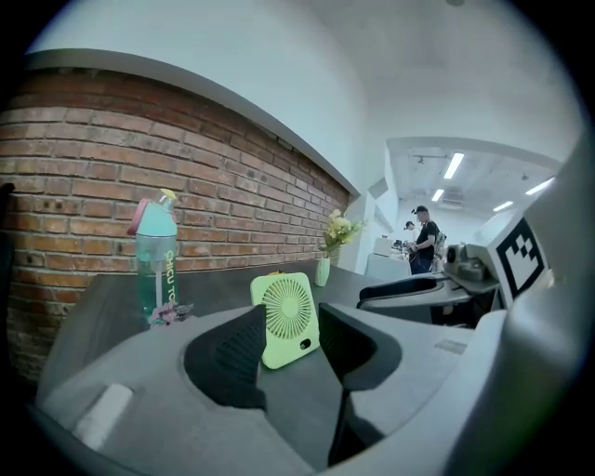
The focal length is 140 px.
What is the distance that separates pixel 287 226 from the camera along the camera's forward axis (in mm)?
838

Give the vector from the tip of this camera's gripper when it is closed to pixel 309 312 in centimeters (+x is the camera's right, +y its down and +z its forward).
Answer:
(1.9, 10.9, 16.2)

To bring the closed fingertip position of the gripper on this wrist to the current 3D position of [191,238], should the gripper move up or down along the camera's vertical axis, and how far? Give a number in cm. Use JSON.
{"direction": "up", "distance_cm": 4.3}

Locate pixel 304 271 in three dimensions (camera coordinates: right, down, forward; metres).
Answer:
(0.046, 0.200, 0.756)

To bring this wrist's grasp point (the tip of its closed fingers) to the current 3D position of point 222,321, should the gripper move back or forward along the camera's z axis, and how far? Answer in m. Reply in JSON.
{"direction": "back", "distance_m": 0.034}

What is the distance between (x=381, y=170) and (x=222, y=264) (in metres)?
1.589

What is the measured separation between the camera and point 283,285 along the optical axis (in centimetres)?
26.2

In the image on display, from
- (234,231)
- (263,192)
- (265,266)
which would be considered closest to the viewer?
(234,231)

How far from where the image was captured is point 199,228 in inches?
18.92

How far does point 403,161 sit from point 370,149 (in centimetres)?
279.3

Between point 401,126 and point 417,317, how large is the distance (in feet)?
6.719

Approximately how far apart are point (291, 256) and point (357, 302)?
51.8 centimetres

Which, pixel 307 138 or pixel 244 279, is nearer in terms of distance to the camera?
pixel 244 279

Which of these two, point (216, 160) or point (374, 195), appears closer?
point (216, 160)

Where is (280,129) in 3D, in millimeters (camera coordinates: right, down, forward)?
(-73, -493, 561)

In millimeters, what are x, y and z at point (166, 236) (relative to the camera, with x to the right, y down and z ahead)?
(-230, 2, 199)

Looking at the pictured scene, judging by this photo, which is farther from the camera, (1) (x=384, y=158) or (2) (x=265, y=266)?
(1) (x=384, y=158)

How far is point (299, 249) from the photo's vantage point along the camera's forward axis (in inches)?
37.90

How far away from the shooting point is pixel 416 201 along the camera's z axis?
4431 mm

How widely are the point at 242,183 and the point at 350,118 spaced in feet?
3.882

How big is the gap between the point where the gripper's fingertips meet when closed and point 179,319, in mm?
224

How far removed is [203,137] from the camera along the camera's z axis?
1.363ft

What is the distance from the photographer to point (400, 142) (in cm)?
126.7

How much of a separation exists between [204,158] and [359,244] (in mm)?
1421

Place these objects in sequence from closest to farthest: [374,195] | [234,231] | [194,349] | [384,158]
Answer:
1. [194,349]
2. [234,231]
3. [384,158]
4. [374,195]

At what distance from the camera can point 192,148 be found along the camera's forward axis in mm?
401

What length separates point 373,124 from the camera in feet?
4.406
